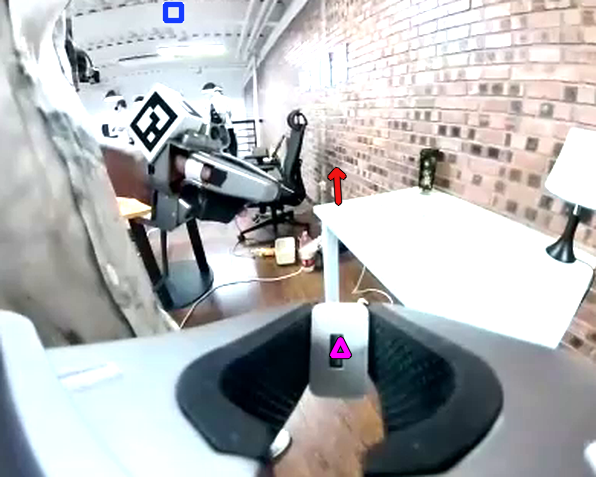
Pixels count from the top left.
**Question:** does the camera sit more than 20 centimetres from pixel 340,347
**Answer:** no

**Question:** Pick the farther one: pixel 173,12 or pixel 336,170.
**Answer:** pixel 173,12

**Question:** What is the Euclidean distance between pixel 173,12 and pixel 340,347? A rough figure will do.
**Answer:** 513 centimetres

